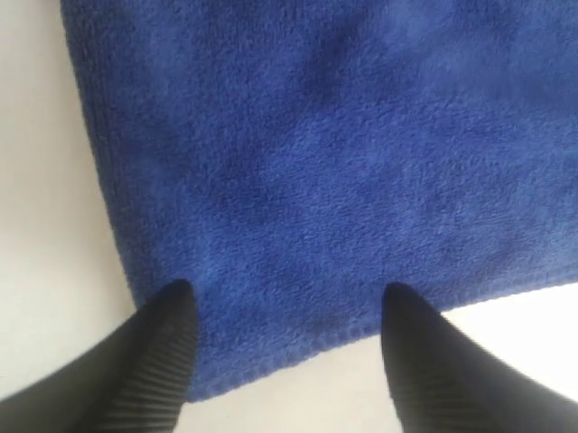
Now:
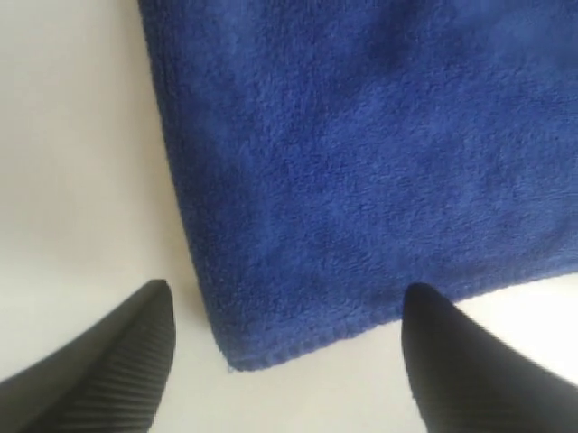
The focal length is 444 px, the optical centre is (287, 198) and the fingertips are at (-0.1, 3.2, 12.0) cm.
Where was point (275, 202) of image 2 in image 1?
[214, 236]
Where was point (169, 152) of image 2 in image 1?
[104, 194]
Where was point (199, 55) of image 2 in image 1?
[129, 100]
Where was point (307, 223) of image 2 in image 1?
[249, 255]
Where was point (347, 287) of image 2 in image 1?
[289, 316]
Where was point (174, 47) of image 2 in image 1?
[103, 94]
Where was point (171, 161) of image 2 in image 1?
[107, 203]
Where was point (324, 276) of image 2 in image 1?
[266, 306]
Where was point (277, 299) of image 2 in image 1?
[215, 332]
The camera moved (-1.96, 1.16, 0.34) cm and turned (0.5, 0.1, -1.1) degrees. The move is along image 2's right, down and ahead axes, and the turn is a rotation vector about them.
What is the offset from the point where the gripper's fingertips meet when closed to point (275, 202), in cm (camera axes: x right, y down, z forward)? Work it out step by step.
In image 1: (214, 236)
Lens distortion: small
With the camera's turn undone = (214, 236) rotated by (-0.5, -0.1, 1.1) degrees = (212, 238)
Parallax in x = 212 - 275 = -63 px
Pixels from centre = 212 - 287 = -75 px
Depth = (focal length · move right - pixels from centre · move ahead) / parallax = (444 · (-1.96) - (-75) · 0.34) / (-63) = (-870.24 - (-25.5)) / (-63) = -844.74 / (-63) = 13.4 cm
Right of the camera = (x - centre x) · depth / focal length = (275 - 287) · 13.4 / 444 = -0.4 cm
Down from the camera = (y - centre y) · depth / focal length = (202 - 198) · 13.4 / 444 = 0.1 cm
Offset = (right, down, depth) - fingertips = (-0.4, 0.1, 13.4) - (-0.1, 3.2, 12.0) = (-0.3, -3.1, 1.4) cm
Between the fingers? no
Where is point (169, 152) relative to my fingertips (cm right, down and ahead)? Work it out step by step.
In image 1: (104, 194)
Lens distortion: small
With the camera's turn undone = (104, 194) rotated by (-0.5, -0.1, 1.1) degrees = (103, 194)
Parallax in x = 103 - 169 = -66 px
Pixels from centre = 103 - 287 = -184 px
Depth = (focal length · move right - pixels from centre · move ahead) / parallax = (444 · (-1.96) - (-184) · 0.34) / (-66) = (-870.24 - (-62.56)) / (-66) = -807.68 / (-66) = 12.2 cm
Right of the camera = (x - centre x) · depth / focal length = (169 - 287) · 12.2 / 444 = -3.2 cm
Down from the camera = (y - centre y) · depth / focal length = (152 - 198) · 12.2 / 444 = -1.3 cm
Offset = (right, down, depth) - fingertips = (-3.2, -1.3, 12.2) - (-0.1, 3.2, 12.0) = (-3.1, -4.5, 0.2) cm
Between the fingers? no
